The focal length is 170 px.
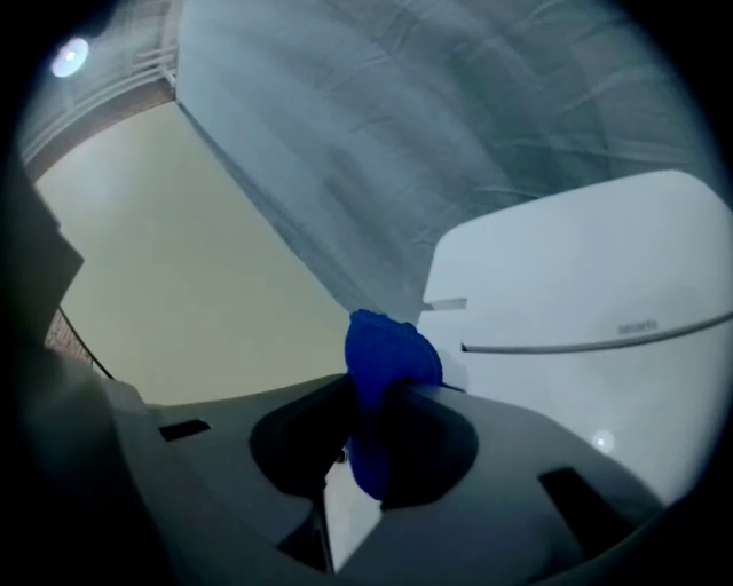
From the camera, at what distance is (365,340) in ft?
0.344

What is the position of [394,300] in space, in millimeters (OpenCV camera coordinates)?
(106, 45, 674)

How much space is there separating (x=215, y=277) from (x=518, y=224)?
811 mm

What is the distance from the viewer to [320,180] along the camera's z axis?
0.408m

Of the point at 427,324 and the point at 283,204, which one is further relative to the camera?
the point at 283,204

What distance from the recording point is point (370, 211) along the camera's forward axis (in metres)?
0.414

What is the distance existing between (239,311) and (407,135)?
723 millimetres

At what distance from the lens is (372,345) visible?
0.338 feet

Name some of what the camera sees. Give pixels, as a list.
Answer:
- toilet lid (594,286)

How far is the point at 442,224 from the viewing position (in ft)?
1.118

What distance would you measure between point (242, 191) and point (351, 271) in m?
0.596

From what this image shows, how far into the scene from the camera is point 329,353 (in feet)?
2.512

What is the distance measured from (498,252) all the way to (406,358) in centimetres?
14.9

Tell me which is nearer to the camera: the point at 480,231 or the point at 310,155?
the point at 480,231

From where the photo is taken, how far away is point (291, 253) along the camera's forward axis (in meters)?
0.719

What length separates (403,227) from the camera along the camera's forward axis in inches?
15.61

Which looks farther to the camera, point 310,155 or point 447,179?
point 310,155

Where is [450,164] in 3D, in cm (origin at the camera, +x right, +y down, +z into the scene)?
(14.6, -22.0, 24.8)
